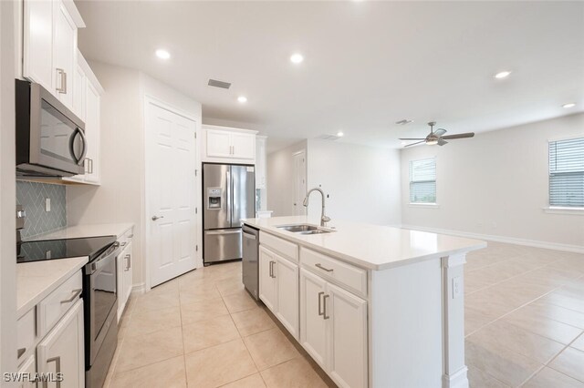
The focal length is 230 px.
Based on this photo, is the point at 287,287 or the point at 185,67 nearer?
the point at 287,287

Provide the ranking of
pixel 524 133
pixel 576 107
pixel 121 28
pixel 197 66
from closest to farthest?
1. pixel 121 28
2. pixel 197 66
3. pixel 576 107
4. pixel 524 133

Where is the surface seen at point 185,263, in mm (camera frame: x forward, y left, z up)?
(3518, 1606, -1054)

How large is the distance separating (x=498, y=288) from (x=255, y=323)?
9.86ft

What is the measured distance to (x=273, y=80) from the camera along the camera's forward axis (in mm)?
3170

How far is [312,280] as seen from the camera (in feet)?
5.14

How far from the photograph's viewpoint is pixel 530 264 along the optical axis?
384 centimetres

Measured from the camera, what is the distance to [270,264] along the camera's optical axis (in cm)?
217

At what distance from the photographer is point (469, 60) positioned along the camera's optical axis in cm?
270

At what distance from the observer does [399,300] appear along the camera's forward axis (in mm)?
1205

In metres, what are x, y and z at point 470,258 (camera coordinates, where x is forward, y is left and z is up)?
(4.24, -3.25, -1.17)

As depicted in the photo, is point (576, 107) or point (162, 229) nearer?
point (162, 229)

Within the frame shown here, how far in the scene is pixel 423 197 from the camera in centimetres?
735

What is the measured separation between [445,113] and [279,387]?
505cm

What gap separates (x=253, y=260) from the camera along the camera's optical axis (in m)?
2.58

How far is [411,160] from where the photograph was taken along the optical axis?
764 centimetres

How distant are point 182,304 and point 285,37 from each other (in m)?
3.00

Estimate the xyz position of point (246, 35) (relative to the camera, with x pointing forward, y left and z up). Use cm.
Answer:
(227, 44, 154)

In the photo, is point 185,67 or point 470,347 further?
point 185,67

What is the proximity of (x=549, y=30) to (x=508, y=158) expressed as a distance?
4.19 metres

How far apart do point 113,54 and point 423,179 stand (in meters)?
7.82

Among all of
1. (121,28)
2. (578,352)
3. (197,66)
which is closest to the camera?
(578,352)

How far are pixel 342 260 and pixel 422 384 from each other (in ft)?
2.60
